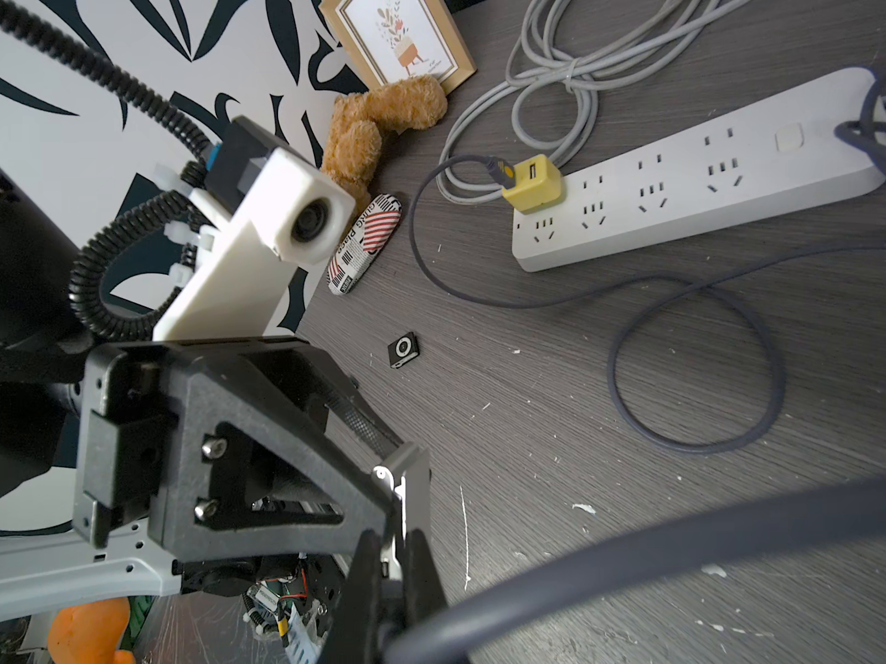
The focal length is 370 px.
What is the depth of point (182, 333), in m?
0.15
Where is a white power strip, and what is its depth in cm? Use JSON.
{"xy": [764, 162], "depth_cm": 24.5}
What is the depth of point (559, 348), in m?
0.33
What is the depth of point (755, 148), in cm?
25.1
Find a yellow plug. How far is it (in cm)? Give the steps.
Location: (539, 181)
Opposite edges: (521, 162), (541, 205)
Size in pixels = sqrt((541 - 521)^2 + (205 - 162)^2) = 47 px
Actual size: about 3.9 cm
Depth = focal length * actual size / size in pixels = 370 * 3.9 / 47 = 30.7 cm
